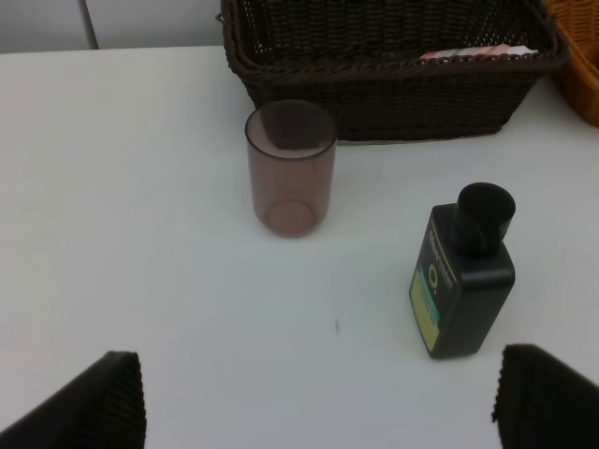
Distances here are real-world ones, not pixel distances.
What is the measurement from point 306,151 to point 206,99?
19.2 cm

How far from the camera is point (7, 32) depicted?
2.065 ft

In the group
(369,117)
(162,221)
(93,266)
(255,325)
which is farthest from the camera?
(369,117)

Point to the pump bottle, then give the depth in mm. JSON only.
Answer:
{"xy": [464, 271], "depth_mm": 333}

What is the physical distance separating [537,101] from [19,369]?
0.539m

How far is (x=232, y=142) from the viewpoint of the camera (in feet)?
1.788

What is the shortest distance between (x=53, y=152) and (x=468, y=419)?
41.9 centimetres

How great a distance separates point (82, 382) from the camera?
4.09 inches

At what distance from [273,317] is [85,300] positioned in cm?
14.1

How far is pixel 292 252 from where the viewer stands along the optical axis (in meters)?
0.464

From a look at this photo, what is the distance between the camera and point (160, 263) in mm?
452

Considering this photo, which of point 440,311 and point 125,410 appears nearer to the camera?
point 125,410

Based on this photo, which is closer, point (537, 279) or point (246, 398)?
point (246, 398)

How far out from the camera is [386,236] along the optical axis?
1.571ft

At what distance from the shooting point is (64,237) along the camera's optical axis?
0.465 m

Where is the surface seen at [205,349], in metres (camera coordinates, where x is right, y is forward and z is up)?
(-0.070, 0.406, -0.087)

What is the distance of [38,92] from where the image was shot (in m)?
0.581

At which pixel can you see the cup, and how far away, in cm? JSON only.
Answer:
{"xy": [289, 169], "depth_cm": 40.5}

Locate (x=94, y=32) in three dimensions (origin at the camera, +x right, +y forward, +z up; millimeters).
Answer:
(-235, 642, 219)
